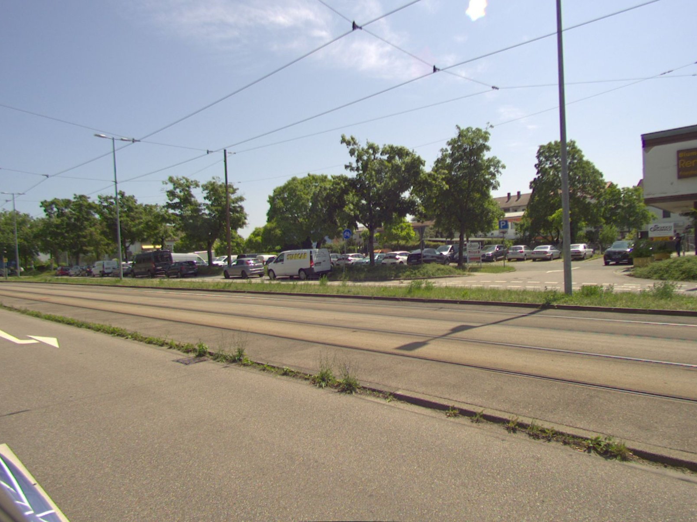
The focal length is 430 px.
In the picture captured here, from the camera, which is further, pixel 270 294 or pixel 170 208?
pixel 170 208

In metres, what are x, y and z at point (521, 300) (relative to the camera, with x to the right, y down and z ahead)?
(4.36, 0.97, 10.91)

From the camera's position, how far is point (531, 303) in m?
10.5

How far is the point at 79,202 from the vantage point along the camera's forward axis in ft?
223

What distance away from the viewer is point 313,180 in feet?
218

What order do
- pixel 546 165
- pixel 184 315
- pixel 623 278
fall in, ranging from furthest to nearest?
1. pixel 546 165
2. pixel 623 278
3. pixel 184 315

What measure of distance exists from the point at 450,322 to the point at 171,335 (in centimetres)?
599

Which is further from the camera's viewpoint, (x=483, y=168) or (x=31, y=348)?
(x=483, y=168)

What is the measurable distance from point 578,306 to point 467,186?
75.7 ft

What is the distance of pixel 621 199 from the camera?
64509mm

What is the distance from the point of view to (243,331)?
9.43 meters

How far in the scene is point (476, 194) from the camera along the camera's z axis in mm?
31358

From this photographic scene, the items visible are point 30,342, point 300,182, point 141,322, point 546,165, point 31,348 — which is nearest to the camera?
point 31,348

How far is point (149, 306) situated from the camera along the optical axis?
16404 mm

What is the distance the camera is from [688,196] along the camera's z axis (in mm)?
21948

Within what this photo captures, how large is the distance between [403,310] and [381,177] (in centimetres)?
1818

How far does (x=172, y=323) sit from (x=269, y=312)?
8.54ft

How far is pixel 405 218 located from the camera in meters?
28.1

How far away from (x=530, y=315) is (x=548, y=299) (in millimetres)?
1225

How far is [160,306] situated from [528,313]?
41.1 feet

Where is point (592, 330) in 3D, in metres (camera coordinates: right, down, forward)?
(4.29, 1.19, 7.59)

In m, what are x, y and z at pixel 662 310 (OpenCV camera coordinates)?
(6.23, 0.96, 8.54)

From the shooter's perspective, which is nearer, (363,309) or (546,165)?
(363,309)
